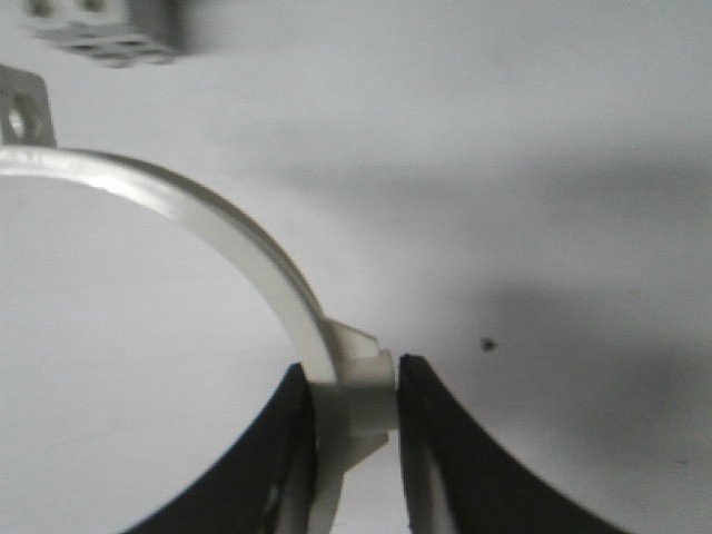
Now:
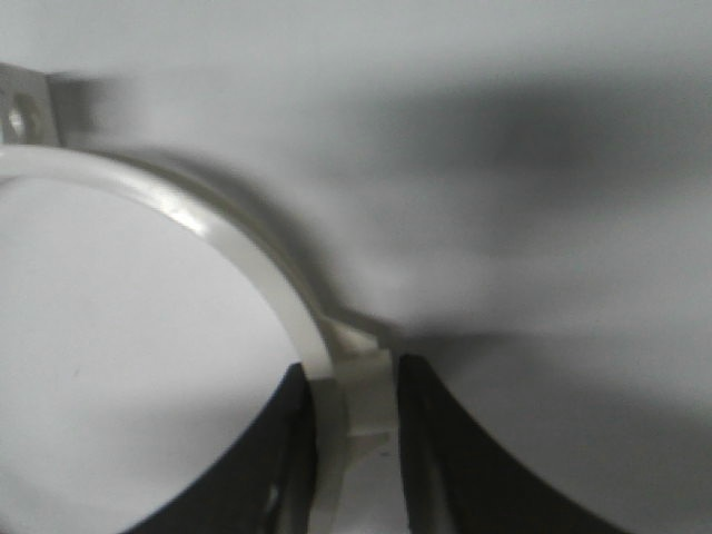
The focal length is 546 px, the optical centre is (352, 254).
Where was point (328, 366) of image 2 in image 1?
moved
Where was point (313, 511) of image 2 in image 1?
on the gripper
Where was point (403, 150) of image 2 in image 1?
out of view
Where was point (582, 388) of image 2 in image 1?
out of view
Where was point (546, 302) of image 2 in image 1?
out of view
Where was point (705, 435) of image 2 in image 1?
out of view
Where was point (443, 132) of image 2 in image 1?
out of view
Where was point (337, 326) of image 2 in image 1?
moved
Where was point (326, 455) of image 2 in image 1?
on the gripper
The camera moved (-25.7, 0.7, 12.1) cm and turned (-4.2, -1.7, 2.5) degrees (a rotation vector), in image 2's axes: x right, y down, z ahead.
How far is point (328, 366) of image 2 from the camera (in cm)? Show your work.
Same point in image 1: it moved, so can't triangulate
Depth: about 10.9 cm
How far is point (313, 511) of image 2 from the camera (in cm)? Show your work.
Same point in image 1: it moves with the camera, so can't triangulate
Depth: about 6.5 cm
